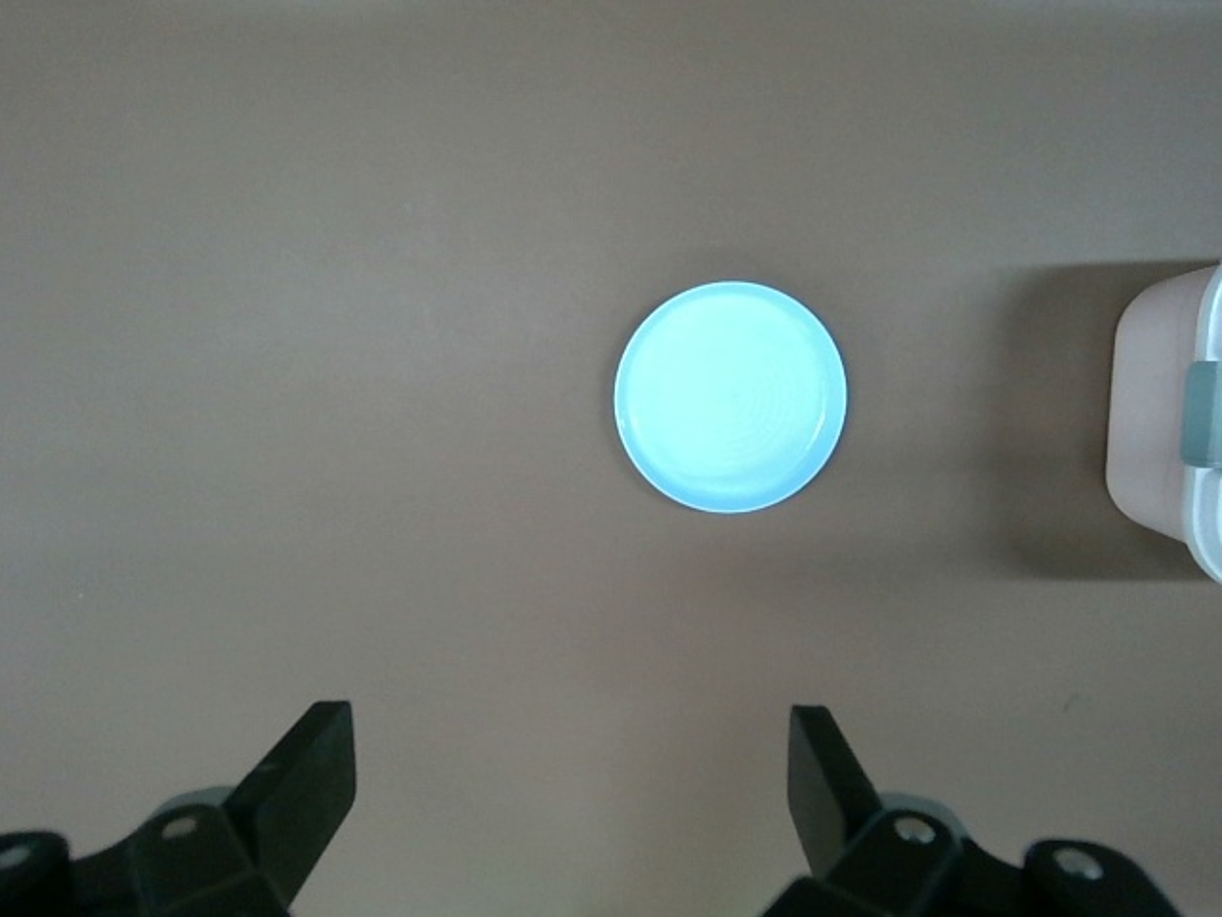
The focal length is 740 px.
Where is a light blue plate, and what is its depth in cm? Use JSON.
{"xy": [734, 396], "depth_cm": 60.9}
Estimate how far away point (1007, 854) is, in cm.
65.5
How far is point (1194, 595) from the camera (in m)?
0.618
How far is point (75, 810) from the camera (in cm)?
69.9
